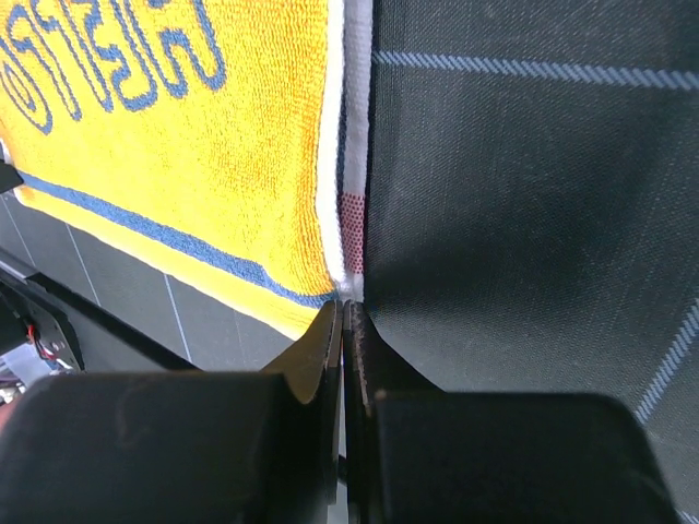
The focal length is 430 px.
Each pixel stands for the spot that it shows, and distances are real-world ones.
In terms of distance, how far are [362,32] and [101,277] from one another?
26.0 cm

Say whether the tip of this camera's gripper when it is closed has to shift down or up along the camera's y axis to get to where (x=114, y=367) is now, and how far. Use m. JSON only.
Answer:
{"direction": "down", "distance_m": 0.070}

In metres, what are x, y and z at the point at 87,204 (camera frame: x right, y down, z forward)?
(-0.145, -0.031, 0.233)

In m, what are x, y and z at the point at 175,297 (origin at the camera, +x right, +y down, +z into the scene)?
(-0.097, 0.020, 0.236)

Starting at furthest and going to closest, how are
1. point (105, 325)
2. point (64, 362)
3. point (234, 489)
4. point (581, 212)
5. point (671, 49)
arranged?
point (64, 362), point (105, 325), point (581, 212), point (671, 49), point (234, 489)

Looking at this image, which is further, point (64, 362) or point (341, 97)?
point (64, 362)

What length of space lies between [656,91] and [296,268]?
11.2 centimetres

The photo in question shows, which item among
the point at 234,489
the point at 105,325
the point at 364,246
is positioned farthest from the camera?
the point at 105,325

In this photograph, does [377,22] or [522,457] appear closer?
[522,457]

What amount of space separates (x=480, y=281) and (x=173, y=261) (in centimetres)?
15.4

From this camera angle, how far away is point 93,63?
167mm

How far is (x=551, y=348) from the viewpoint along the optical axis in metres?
0.117

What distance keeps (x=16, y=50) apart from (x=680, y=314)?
272 mm

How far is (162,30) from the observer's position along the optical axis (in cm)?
13.7

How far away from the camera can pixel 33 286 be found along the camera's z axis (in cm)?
37.4

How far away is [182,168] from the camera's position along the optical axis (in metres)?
0.169

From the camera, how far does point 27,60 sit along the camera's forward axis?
0.194 metres

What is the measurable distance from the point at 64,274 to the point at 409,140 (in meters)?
0.324

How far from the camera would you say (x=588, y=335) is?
0.357ft

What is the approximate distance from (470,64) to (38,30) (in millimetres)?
185

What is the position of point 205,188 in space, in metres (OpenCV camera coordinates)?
(-0.057, -0.029, 0.166)

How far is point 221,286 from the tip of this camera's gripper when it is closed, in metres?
0.073

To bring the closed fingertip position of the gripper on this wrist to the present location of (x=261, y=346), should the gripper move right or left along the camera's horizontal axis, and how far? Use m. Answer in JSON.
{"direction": "left", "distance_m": 0.040}

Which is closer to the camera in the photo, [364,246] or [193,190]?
[364,246]

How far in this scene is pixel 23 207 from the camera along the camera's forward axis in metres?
0.314

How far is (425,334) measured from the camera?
141 mm

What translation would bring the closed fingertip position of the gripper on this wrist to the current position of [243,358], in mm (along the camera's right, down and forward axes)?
(-54, 33, 73)
